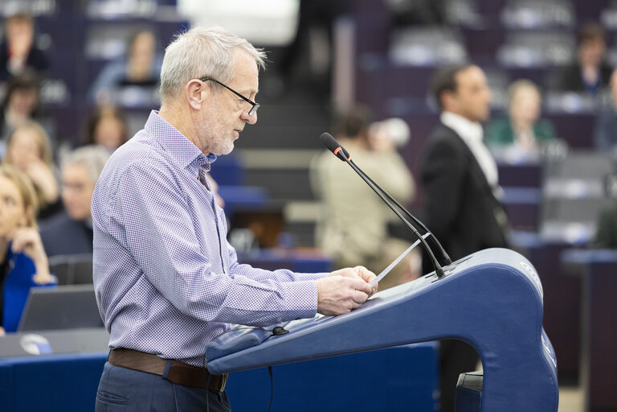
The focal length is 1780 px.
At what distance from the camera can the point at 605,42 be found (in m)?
17.1

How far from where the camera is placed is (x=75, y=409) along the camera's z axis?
466 centimetres

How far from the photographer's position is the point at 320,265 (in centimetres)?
850

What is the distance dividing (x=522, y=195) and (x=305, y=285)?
28.6 feet

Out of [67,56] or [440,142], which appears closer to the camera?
[440,142]

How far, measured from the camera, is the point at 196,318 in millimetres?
3340

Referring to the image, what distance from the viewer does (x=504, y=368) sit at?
3.21 metres

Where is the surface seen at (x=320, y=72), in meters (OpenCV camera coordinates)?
(0.12, -1.41, 18.94)

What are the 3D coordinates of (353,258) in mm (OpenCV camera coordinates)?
(294, 341, 11531)

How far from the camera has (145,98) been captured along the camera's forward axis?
1373cm

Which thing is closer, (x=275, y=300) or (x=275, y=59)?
(x=275, y=300)

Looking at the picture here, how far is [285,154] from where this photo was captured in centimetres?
1706

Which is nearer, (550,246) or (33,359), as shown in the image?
(33,359)

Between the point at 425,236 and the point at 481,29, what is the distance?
13959 mm

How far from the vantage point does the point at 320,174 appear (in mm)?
12078

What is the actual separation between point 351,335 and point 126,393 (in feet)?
1.64

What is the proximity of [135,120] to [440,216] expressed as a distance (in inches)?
236

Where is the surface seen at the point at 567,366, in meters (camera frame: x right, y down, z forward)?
(1.52, 0.94, 10.45)

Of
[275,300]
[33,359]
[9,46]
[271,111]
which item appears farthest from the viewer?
[271,111]

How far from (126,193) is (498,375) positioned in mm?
775

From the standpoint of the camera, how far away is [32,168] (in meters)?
9.53

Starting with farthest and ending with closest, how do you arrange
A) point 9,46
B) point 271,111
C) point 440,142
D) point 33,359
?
1. point 271,111
2. point 9,46
3. point 440,142
4. point 33,359

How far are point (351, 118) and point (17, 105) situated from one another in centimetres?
231
